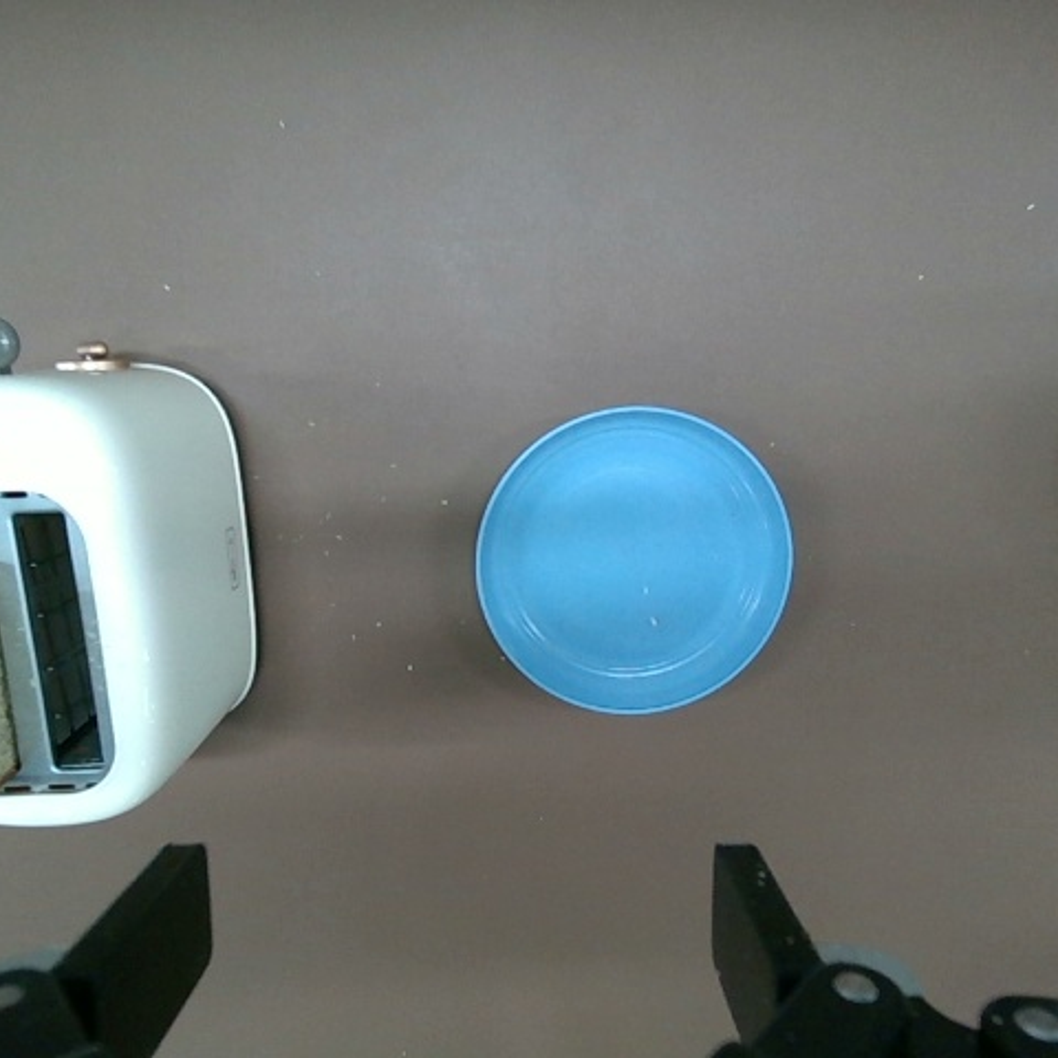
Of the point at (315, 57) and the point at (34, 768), the point at (34, 768) is higher.
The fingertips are 39.8 centimeters off the tabletop.
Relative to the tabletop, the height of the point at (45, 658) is 14.6 centimeters.
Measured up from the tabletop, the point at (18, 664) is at 15.9 centimeters.
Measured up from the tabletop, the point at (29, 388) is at 15.2 centimeters.
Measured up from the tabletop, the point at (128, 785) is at 16.0 centimeters.
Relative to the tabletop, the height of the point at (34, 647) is 15.7 centimeters.
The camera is 54.5 centimeters above the tabletop.
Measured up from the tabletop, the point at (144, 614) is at 15.3 centimeters.
